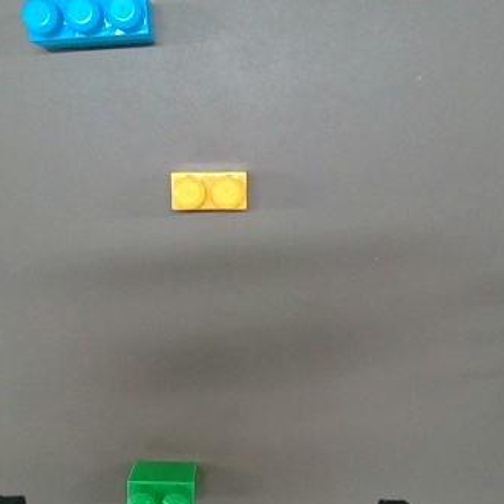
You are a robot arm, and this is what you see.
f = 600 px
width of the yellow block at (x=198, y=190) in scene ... 0.03 m
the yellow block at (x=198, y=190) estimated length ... 0.06 m
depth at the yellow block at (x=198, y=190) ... 0.48 m
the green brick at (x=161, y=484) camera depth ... 0.55 m
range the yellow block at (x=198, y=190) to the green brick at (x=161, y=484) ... 0.28 m
